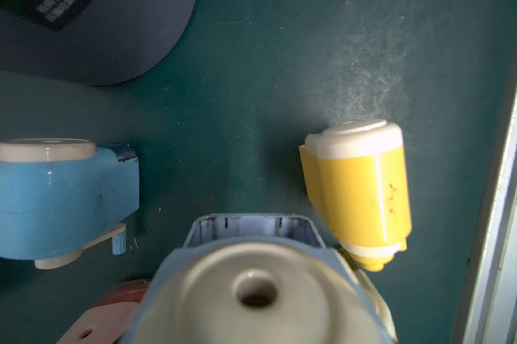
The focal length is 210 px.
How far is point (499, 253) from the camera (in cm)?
19.6
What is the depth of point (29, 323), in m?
0.223
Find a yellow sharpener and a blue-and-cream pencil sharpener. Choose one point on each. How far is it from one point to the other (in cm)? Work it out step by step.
Yellow sharpener: at (352, 158), depth ≈ 10.8 cm
Blue-and-cream pencil sharpener: at (62, 187), depth ≈ 12.6 cm
Difference in the image plane ≈ 16.8 cm
Depth difference = 12.6 - 10.8 = 1.8 cm
Straight-line distance = √(difference in the image plane² + depth difference²) = √(16.8² + 1.8²) = 16.9 cm
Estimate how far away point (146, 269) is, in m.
0.210
